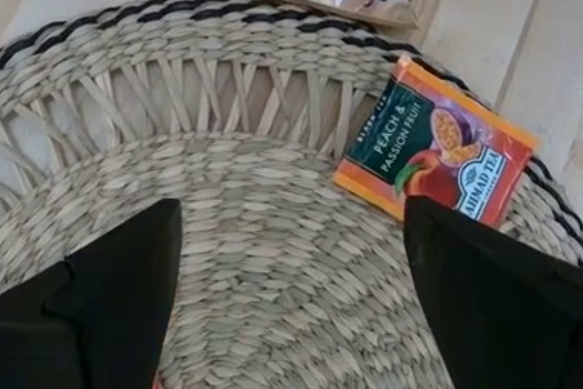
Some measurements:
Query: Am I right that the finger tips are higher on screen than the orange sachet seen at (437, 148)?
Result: no
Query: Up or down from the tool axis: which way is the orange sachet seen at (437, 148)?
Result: down
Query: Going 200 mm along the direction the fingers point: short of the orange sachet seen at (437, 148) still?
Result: no
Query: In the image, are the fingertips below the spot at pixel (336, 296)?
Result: no
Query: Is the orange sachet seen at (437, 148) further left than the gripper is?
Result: no
